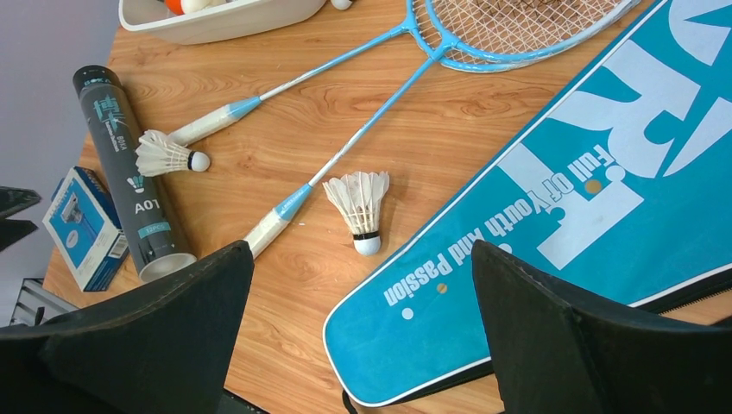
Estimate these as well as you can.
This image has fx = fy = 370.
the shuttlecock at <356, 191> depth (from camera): 35 centimetres
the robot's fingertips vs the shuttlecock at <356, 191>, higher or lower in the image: lower
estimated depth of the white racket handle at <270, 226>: 42 centimetres
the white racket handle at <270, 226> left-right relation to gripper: left
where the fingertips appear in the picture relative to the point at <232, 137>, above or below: below
